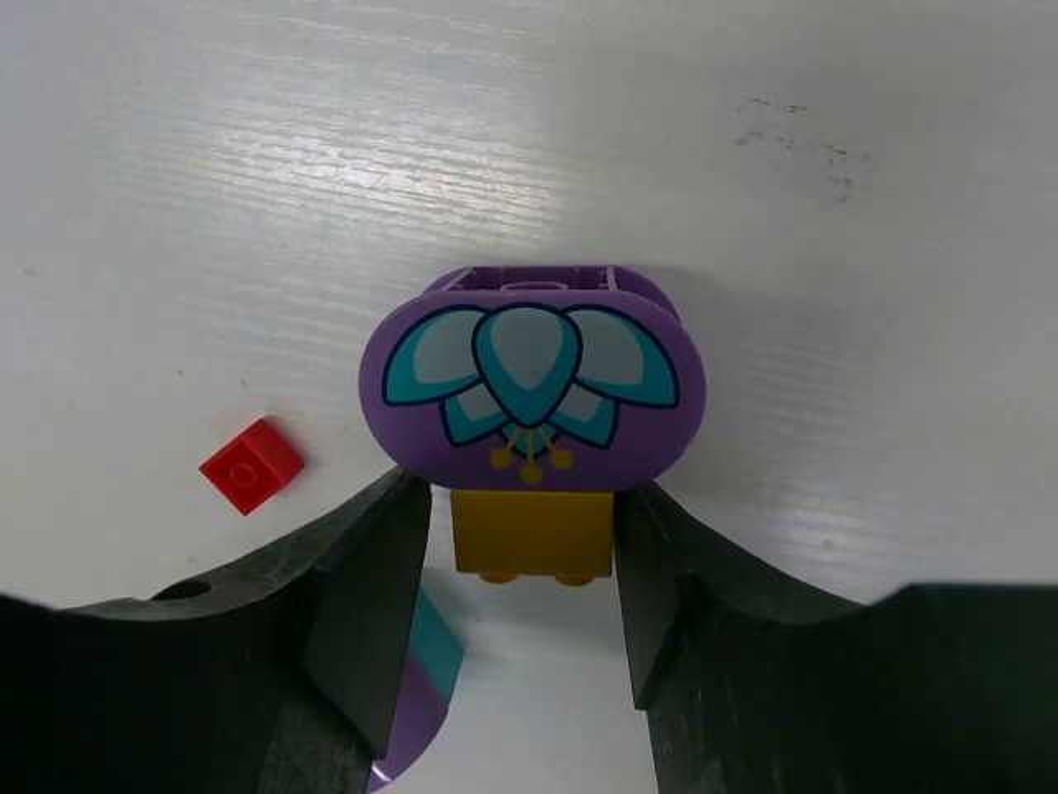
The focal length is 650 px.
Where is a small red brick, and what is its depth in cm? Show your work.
Location: (252, 465)
Endpoints: (222, 494), (288, 437)
Apparent size = sqrt((288 - 222)^2 + (494 - 437)^2) = 87 px
True size: about 2.0 cm
Depth = focal length * true size / apparent size = 650 * 2.0 / 87 = 14.9 cm
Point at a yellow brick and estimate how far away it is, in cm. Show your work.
Location: (533, 533)
Endpoints: (453, 536), (611, 538)
Apparent size = sqrt((611 - 453)^2 + (538 - 536)^2) = 158 px
True size: about 3.1 cm
Depth = focal length * true size / apparent size = 650 * 3.1 / 158 = 12.8 cm
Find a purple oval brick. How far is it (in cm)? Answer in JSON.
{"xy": [533, 389], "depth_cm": 11.3}
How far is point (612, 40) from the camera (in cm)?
12.5
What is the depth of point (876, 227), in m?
0.132
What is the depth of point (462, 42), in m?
0.127
